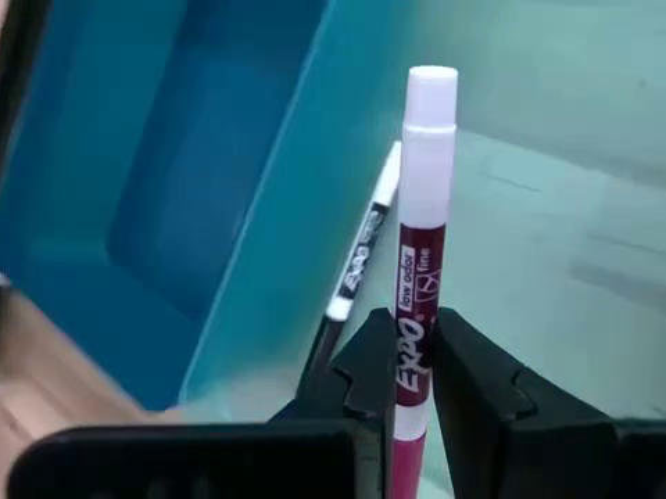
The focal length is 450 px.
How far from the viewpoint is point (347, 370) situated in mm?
73

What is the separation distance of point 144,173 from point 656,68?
11.46 inches

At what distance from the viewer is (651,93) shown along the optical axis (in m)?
0.160

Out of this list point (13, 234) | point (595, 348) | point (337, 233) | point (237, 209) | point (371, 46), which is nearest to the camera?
point (595, 348)

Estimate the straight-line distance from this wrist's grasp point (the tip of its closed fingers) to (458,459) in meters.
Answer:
0.035

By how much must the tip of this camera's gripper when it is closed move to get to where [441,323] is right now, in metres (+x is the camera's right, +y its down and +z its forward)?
(0.003, -0.003, -0.014)

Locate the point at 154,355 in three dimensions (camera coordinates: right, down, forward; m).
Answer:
(-0.089, 0.053, 0.233)

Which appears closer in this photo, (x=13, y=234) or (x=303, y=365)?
(x=303, y=365)

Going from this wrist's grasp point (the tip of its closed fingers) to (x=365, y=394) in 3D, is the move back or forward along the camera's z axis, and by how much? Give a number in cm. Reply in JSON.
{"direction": "back", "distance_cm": 4.3}

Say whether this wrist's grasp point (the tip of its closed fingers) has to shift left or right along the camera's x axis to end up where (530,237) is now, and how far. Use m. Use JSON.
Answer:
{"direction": "right", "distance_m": 0.062}

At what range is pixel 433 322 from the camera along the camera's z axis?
3.70 inches

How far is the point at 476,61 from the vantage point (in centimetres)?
19.5

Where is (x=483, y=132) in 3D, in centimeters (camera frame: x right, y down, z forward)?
(6.6, -5.2, 19.3)

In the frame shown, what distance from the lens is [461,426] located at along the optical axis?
7.5cm

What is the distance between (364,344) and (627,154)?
14.4cm

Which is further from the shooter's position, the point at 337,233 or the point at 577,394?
the point at 337,233

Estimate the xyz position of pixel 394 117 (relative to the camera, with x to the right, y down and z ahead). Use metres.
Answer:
(0.030, -0.063, 0.212)

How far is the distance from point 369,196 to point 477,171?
0.174 ft

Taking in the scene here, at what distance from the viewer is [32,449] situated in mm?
38

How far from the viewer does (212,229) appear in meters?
0.274

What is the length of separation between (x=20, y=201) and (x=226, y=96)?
0.141 m

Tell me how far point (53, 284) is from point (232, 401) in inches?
5.44

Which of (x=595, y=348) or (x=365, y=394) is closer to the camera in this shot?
(x=365, y=394)

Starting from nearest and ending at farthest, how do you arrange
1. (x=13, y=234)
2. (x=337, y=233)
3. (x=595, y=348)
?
(x=595, y=348)
(x=337, y=233)
(x=13, y=234)

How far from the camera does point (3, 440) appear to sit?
382 millimetres

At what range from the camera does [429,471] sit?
0.196 metres

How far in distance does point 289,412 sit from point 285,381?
17.8cm
